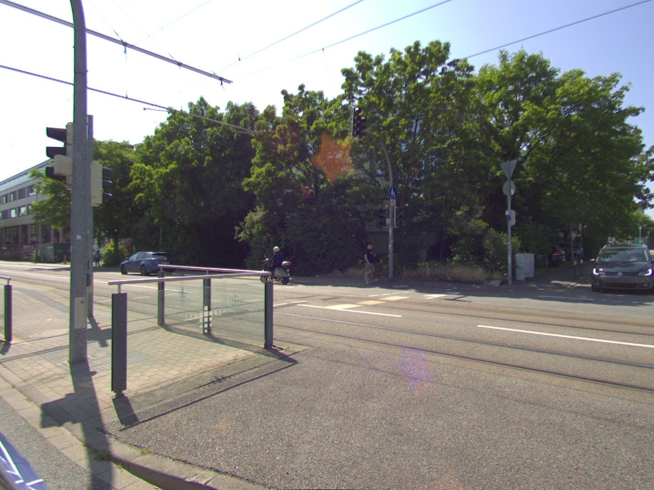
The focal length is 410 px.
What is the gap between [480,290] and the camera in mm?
14024

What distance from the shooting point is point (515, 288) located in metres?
14.7

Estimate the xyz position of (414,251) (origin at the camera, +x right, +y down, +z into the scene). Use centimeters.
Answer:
(422, 29, 1970)

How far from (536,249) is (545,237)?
9.90 feet

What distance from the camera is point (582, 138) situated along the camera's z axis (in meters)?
18.8

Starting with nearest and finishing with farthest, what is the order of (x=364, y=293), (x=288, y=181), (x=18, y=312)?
(x=18, y=312), (x=364, y=293), (x=288, y=181)

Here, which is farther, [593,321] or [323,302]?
[323,302]

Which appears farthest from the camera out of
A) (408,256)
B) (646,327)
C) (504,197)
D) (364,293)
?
(504,197)

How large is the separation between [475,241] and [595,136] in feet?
25.3

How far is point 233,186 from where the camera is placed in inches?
1330

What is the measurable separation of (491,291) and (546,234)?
10.5m

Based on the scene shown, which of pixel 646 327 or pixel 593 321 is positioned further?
pixel 593 321

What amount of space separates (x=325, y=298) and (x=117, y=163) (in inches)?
1348

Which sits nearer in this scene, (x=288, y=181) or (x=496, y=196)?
(x=288, y=181)

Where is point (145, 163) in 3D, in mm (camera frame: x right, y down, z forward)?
(-14724, -6430, 32996)

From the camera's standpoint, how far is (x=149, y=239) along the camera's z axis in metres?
32.8

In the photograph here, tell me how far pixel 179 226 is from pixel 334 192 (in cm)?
1471

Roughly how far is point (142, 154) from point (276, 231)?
16774mm

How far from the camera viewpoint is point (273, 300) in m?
9.94

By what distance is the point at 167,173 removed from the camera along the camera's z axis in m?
28.8

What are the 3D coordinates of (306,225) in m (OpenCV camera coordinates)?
(-1.08, -0.99, 21.25)

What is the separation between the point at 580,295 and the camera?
41.4 feet

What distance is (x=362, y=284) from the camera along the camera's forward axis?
1678 centimetres
